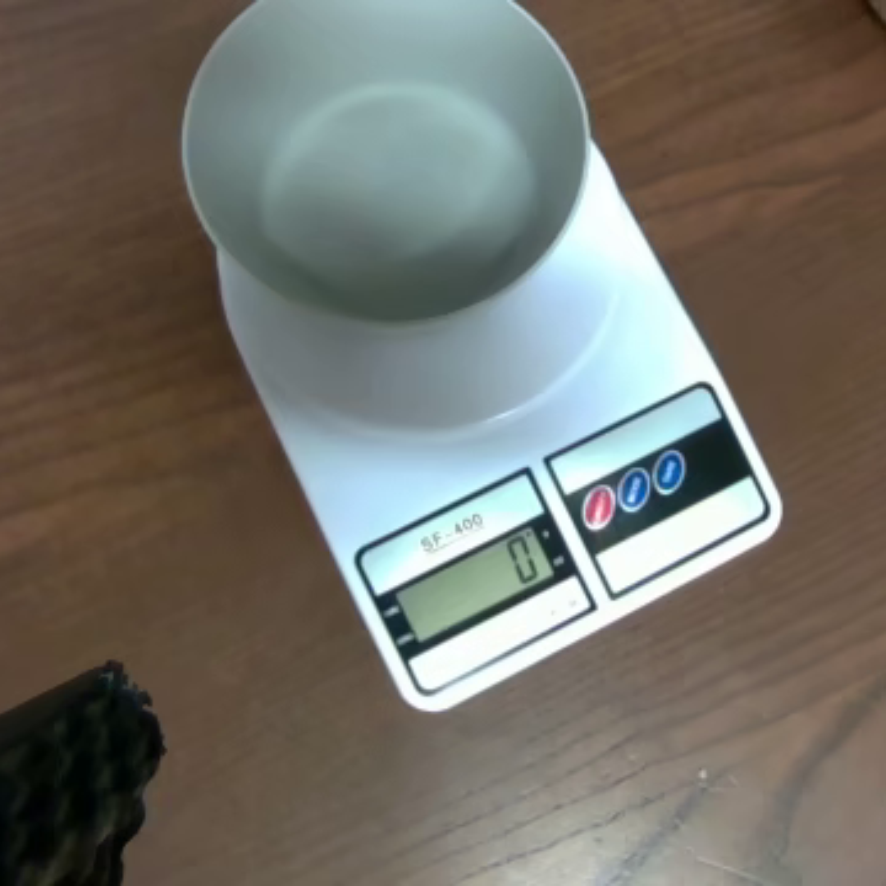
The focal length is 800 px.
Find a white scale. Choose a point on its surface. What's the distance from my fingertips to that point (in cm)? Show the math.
Where the fingertips would meet: at (524, 727), depth: about 9.5 cm
White scale: at (522, 454), depth: about 28.2 cm
Ahead = object depth - fingertip depth = 28.2 - 9.5 = 18.7 cm
Right of the fingertips: about -0.2 cm
Down from the fingertips: about -3.0 cm
Total distance = sqrt(ahead^2 + right^2 + down^2) = sqrt(18.7^2 + (-0.2)^2 + (-3.0)^2) = 18.9 cm
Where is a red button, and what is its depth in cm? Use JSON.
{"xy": [601, 500], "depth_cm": 28.5}
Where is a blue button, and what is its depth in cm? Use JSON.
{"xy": [670, 463], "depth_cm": 28.9}
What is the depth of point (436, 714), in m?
0.285
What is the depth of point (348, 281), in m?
0.271
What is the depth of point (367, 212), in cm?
27.6
